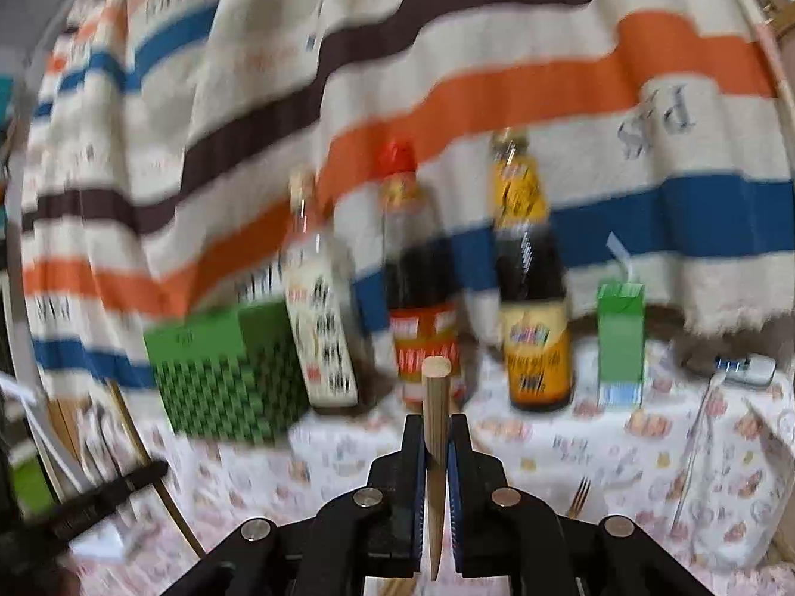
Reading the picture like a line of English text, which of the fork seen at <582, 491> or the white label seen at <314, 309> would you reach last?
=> The fork.
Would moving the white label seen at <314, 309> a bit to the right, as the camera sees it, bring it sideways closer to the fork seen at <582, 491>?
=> Yes.
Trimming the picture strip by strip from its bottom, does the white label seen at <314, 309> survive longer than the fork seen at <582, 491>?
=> Yes.
